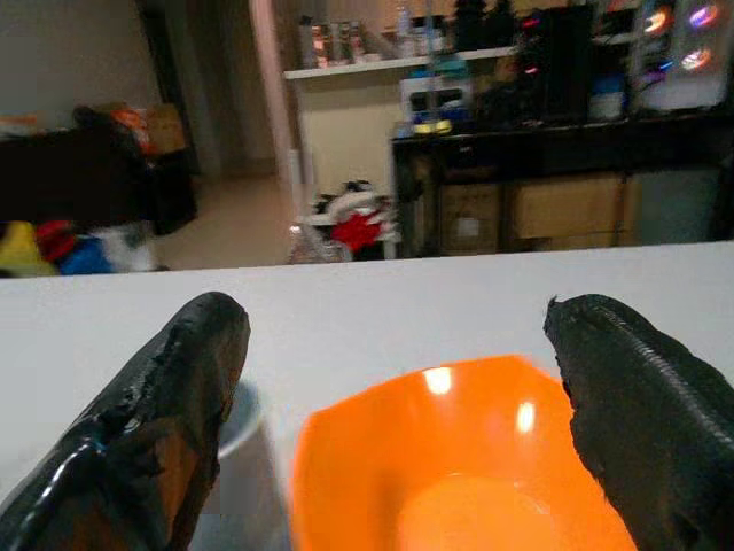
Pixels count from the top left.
Is the spot at pixel x=571, y=365 farther from the camera than the spot at pixel x=335, y=433?
[A] No [B] Yes
A
Work out which of the spot at pixel x=455, y=423 and the spot at pixel x=194, y=464 is closer to the camera.
[A] the spot at pixel x=455, y=423 [B] the spot at pixel x=194, y=464
B
i need the depth for the spot at pixel x=595, y=309
[A] 3 in [B] 2 in
A
Please report the distance between the lens and the spot at pixel x=468, y=505.
[A] 6 in [B] 11 in [C] 31 in [D] 18 in
B
Depth estimate for the spot at pixel x=501, y=397, please.
[A] 7 in [B] 12 in
B
For the log: distance between the spot at pixel x=468, y=505 and the spot at pixel x=501, y=397?
3 in
